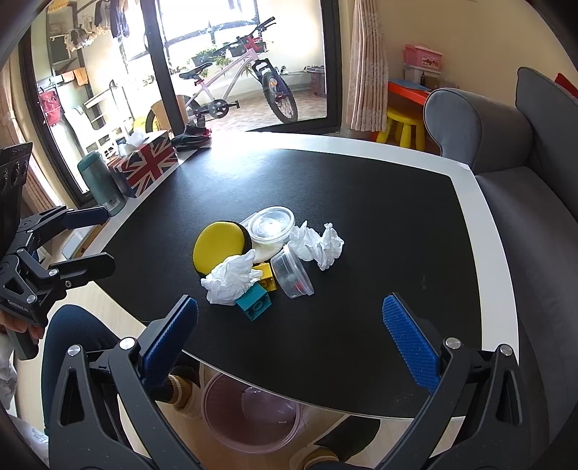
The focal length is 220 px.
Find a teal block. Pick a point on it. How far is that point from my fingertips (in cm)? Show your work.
Where the fingertips would meet: at (290, 296), depth ~ 12.9 cm
Teal block: at (255, 300), depth ~ 21.6 cm
Forward = object depth - fingertip depth = 21.6 - 12.9 = 8.7 cm
Right of the fingertips ~ -3.4 cm
Down from the fingertips ~ 3.0 cm
Distance = sqrt(forward**2 + right**2 + down**2) = sqrt(8.7**2 + (-3.4)**2 + 3.0**2) = 9.8 cm
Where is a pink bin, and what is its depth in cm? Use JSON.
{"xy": [221, 408], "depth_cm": 39.6}
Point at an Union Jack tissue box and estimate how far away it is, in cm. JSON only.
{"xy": [145, 165], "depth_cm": 43.4}
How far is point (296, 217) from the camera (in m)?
0.334
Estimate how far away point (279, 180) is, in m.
0.405
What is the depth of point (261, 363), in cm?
19.8
